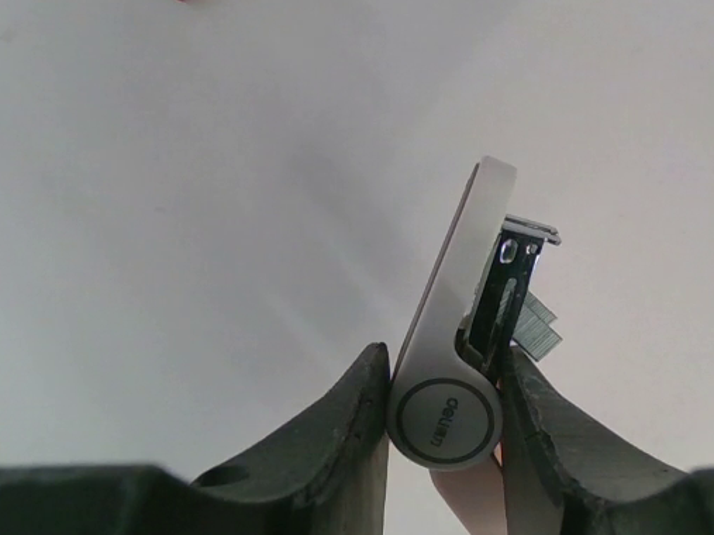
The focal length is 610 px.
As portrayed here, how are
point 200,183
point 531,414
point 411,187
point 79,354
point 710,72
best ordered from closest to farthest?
point 531,414 < point 710,72 < point 411,187 < point 200,183 < point 79,354

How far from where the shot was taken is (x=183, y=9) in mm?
278

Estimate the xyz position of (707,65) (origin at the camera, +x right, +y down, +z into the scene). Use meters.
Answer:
(0.122, -0.071, 0.197)

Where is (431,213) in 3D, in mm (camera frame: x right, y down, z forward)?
(30, -21, 239)

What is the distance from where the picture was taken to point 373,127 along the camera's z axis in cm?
24.7

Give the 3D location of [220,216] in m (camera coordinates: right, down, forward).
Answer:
(-0.057, -0.022, 0.276)

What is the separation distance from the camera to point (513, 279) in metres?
0.124

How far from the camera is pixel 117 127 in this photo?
29.4cm

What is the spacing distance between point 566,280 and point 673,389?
5.6cm

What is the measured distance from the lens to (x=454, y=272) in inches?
4.72

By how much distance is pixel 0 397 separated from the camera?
329mm

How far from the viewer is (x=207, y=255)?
0.916 feet

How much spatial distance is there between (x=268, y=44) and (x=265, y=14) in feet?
0.040

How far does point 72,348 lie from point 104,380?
23mm

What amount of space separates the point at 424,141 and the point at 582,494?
0.641ft

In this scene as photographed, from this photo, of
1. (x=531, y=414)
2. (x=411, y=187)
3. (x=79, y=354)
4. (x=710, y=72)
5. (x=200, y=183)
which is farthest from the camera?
(x=79, y=354)

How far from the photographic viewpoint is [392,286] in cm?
24.7

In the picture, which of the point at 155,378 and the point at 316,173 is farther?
the point at 155,378

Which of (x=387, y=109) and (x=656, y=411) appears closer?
(x=656, y=411)

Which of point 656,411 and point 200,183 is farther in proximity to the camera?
point 200,183

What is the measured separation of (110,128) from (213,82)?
56 millimetres

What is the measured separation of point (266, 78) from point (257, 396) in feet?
0.444

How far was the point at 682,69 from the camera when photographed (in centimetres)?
20.1
